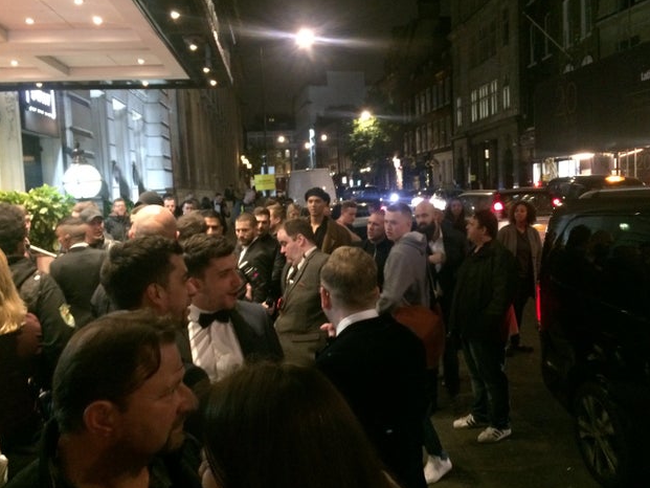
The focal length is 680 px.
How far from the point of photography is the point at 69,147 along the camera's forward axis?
51.6 feet

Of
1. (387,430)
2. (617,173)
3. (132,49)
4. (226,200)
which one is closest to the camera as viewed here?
(387,430)

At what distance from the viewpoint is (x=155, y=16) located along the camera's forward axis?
8.79 meters

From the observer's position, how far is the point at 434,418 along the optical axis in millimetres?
6467

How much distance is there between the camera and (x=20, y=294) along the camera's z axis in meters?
3.87

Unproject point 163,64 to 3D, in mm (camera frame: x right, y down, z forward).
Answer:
(-2834, -3158, 11965)

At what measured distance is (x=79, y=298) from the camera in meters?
5.19

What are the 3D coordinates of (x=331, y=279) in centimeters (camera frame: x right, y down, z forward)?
(3, 17, 324)

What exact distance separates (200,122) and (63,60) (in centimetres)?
2965

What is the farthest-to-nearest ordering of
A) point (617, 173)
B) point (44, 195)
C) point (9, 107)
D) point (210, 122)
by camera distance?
point (210, 122), point (617, 173), point (9, 107), point (44, 195)

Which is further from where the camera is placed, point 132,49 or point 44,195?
point 132,49

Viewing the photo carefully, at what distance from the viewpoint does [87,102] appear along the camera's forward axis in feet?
58.4

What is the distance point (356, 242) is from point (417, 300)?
2549 millimetres

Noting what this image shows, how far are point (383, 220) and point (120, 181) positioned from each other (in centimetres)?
1496

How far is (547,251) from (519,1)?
3869 cm

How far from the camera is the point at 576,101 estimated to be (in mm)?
21327

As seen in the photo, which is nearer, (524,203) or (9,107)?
(524,203)

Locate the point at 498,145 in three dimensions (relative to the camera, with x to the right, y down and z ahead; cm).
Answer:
(1147, -653, 4432)

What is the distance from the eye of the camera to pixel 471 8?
1917 inches

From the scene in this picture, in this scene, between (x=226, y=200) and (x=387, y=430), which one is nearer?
(x=387, y=430)

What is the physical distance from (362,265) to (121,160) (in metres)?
19.5

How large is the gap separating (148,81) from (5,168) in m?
3.07

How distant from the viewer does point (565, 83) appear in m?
22.3
